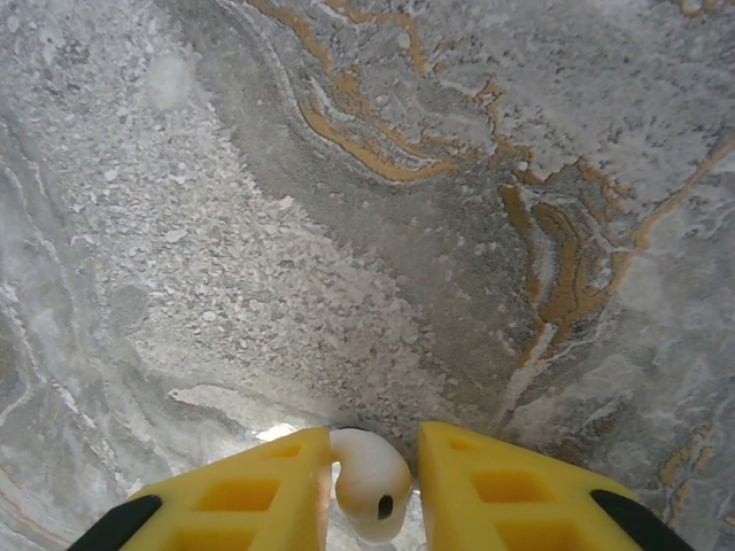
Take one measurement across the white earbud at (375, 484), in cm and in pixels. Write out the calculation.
Physical span: about 1.5 cm
Opposite edges: (336, 488), (412, 481)
Apparent span = sqrt((412 - 336)^2 + (488 - 481)^2) = 76 px
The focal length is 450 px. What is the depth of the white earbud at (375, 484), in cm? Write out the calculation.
Distance from the camera = focal length * physical span / apparent span = 450 * 1.5 / 76 = 8.9 cm
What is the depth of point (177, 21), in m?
0.10
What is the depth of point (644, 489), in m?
0.08
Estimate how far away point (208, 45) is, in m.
0.10
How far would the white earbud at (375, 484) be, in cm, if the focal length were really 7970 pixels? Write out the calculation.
Distance from the camera = focal length * physical span / apparent span = 7970 * 1.5 / 76 = 157.3 cm
